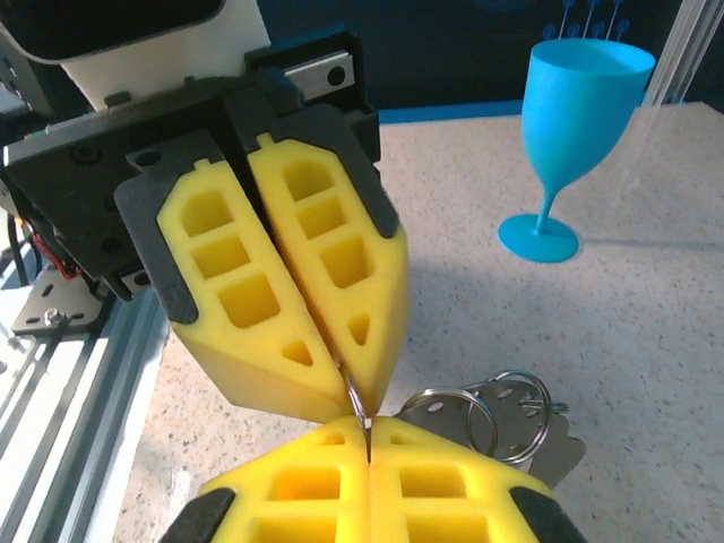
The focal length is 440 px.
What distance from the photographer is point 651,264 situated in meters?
0.396

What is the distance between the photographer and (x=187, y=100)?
0.114 metres

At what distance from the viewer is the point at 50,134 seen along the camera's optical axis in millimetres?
106

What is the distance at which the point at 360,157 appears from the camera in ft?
0.354

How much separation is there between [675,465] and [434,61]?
57.9 centimetres

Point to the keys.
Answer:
(515, 425)

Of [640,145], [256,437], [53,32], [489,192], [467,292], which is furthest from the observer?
[640,145]

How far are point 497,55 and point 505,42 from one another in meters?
0.020

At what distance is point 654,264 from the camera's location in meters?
0.396

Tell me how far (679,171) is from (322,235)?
0.569 metres

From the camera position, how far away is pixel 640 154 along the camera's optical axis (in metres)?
0.542

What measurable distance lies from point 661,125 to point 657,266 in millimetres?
322

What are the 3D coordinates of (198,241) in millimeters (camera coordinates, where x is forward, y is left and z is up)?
(97, 36, 8)

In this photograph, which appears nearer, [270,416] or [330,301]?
[330,301]

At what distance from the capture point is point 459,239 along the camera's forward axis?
1.412 feet

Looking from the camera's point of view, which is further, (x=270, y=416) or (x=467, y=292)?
(x=467, y=292)

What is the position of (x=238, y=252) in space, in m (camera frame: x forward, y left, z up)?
(0.100, 0.028, 0.005)

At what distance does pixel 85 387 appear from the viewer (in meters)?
0.318
